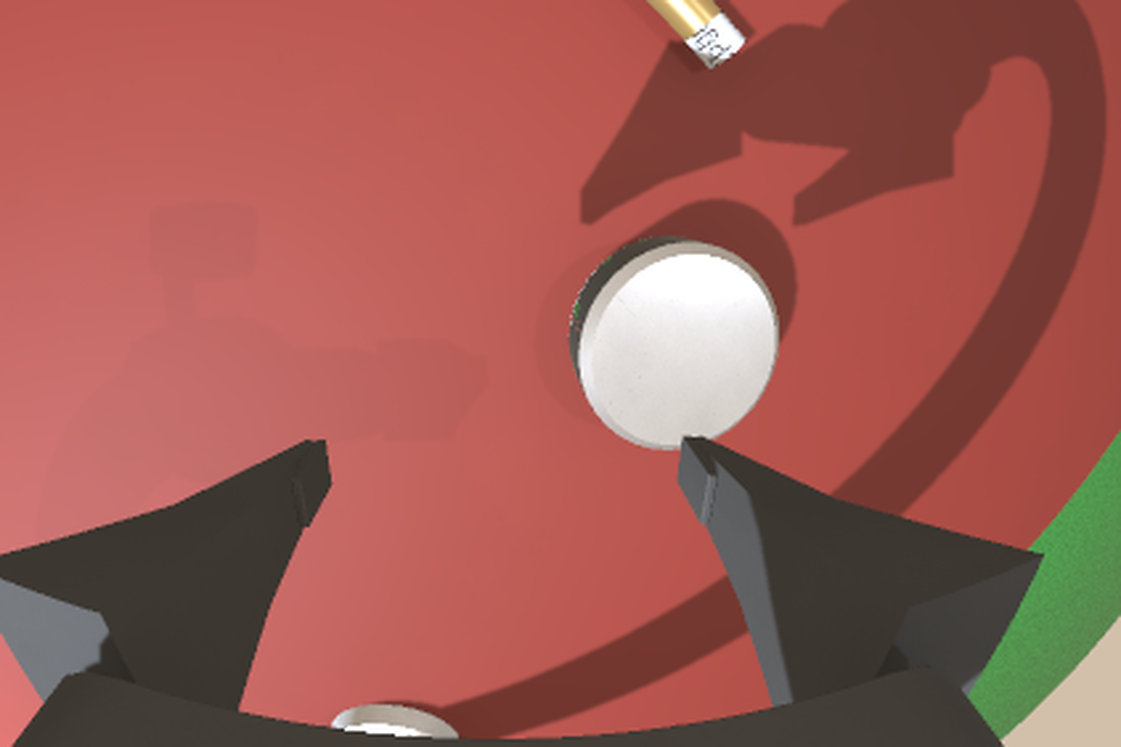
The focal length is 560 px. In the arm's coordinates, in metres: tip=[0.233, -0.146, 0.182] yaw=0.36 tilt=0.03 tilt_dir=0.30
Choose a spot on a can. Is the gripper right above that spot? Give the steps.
Can: at (674, 340)
Spot straight below the gripper: (495, 342)
Error right in the picture ≈ 0.066 m
Error up in the picture ≈ 0.009 m
Picture right, in the arm's axes = (cos(yaw), sin(yaw)) = (cos(0.36), sin(0.36)) = (0.936, 0.352)
Picture up, in the arm's axes = (-sin(yaw), cos(yaw)) = (-0.352, 0.936)
Move = error right · picture right + error up · picture up = 0.066 · (0.936, 0.352) + 0.009 · (-0.352, 0.936) = (0.059, 0.032) m
Goal = tip + move = (0.233, -0.146) + (0.059, 0.032) = (0.292, -0.114) m
Length of the move = √(0.059² + 0.032²) = 0.067 m
Lined up (within 0.02 m)? 0.067 ≥ 0.02, so no
